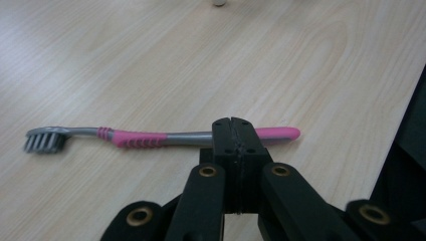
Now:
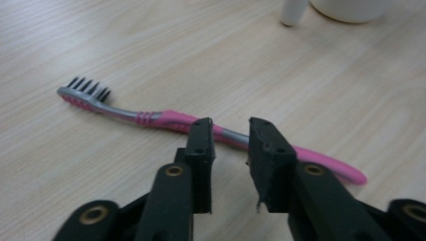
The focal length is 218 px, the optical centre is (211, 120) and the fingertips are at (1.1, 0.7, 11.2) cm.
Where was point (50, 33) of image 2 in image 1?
[26, 70]
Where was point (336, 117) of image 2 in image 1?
[269, 65]
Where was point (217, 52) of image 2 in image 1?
[164, 44]
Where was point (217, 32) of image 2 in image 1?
[162, 28]
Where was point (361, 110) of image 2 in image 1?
[289, 54]
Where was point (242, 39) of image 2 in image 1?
[183, 27]
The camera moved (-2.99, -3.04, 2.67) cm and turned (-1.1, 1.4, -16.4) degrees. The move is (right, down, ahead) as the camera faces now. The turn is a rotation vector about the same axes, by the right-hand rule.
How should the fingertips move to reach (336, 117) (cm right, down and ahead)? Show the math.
Same point in image 1: (269, 65)
Lens distortion: small
Without the rotation = (269, 65) rotated by (1.1, -1.4, 16.4) degrees = (277, 79)
Parallax in x = 277 - 336 = -59 px
Pixels from centre = 277 - 211 = 66 px
Depth = (focal length × move right - pixels from centre × move ahead) / parallax = (218 × (-2.99) - 66 × 2.67) / (-59) = (-651.82 - 176.22) / (-59) = -828.04 / (-59) = 14.0 cm
Right of the camera = (x - centre x) × depth / focal length = (336 - 211) × 14.0 / 218 = 8.0 cm
Down from the camera = (y - centre y) × depth / focal length = (117 - 120) × 14.0 / 218 = -0.2 cm
Offset = (right, down, depth) - fingertips = (8.0, -0.2, 14.0) - (1.1, 0.7, 11.2) = (6.9, -0.9, 2.8) cm
Would the fingertips close on that exact spot? no
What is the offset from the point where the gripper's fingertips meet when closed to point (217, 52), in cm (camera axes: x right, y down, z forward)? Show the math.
Same point in image 1: (164, 44)
Lens distortion: small
Without the rotation = (164, 44) rotated by (1.1, -1.4, 16.4) degrees = (182, 28)
Parallax in x = 182 - 217 = -35 px
Pixels from centre = 182 - 211 = -29 px
Depth = (focal length × move right - pixels from centre × move ahead) / parallax = (218 × (-2.99) - (-29) × 2.67) / (-35) = (-651.82 - (-77.43)) / (-35) = -574.39 / (-35) = 16.4 cm
Right of the camera = (x - centre x) × depth / focal length = (217 - 211) × 16.4 / 218 = 0.5 cm
Down from the camera = (y - centre y) × depth / focal length = (52 - 120) × 16.4 / 218 = -5.1 cm
Offset = (right, down, depth) - fingertips = (0.5, -5.1, 16.4) - (1.1, 0.7, 11.2) = (-0.6, -5.8, 5.2) cm
Would the fingertips close on that exact spot? no
